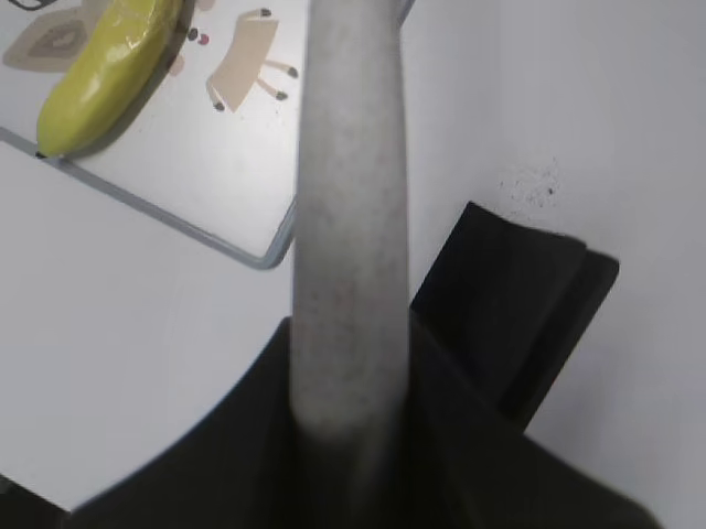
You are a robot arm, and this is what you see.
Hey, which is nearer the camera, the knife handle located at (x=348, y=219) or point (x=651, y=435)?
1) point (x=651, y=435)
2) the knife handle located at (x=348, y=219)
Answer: 2
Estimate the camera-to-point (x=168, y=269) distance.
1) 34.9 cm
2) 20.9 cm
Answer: 1
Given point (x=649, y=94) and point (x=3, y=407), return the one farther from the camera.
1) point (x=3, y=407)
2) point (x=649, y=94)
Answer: 1
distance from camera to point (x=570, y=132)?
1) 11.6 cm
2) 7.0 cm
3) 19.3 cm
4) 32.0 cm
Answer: 4
